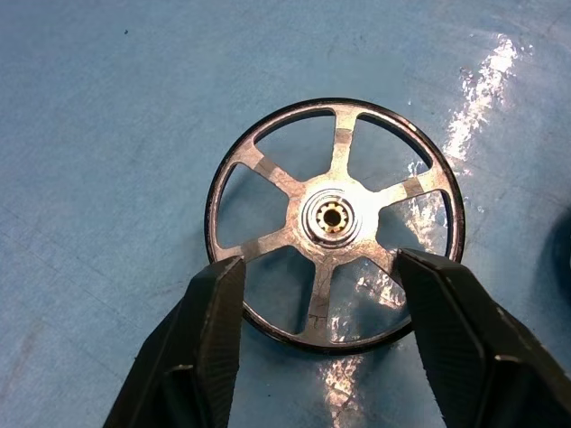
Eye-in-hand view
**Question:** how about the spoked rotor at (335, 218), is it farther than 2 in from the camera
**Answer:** Yes

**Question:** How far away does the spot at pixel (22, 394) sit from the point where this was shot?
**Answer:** Along the camera's viewing axis, the spot at pixel (22, 394) is 0.128 m out.

